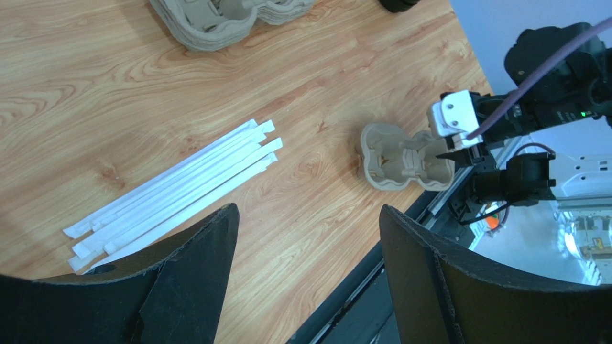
How far ahead along the tool axis is the grey moulded-pulp cup carrier at pixel column 209, row 24 from the TCP (cm)?
Roughly 30.6 cm.
lateral delta fingertips to the grey moulded-pulp cup carrier at pixel column 209, row 24
(Unit: cm)
Left by 12.8 cm.
